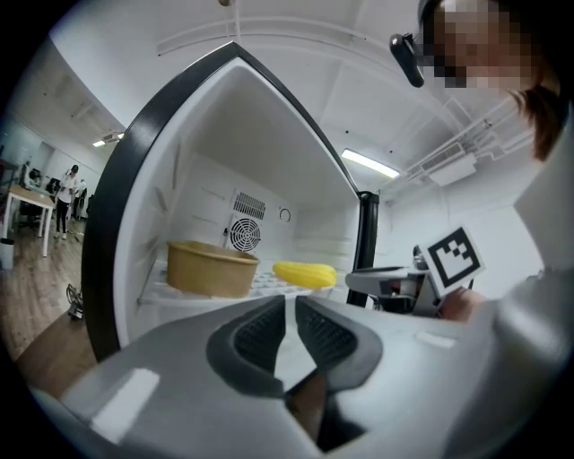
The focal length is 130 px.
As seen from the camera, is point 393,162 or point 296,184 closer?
point 296,184

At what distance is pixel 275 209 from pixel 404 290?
0.354 meters

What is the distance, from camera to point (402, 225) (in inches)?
120.09

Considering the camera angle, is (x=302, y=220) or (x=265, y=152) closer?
(x=265, y=152)

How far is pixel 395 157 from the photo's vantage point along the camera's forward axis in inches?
86.29

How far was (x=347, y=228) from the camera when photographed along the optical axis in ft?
1.122

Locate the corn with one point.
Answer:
(305, 273)

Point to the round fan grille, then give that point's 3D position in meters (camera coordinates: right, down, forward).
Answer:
(240, 236), at (-0.117, 0.019, 0.312)

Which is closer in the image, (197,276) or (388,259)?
(197,276)

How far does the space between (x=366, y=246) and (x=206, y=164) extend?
16.65 inches

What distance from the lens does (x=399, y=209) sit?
3172 millimetres

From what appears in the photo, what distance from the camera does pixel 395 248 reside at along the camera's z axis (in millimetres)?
3186

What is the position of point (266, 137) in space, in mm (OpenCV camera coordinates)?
(-36, -142, 186)

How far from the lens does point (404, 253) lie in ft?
9.322

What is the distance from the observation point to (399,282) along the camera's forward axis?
0.140 metres

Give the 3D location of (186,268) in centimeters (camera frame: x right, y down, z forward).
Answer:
(-10.5, 4.1, 11.5)

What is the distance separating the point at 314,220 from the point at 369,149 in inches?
112.16

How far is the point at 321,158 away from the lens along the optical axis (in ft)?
0.705

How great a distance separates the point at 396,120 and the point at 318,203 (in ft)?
8.322
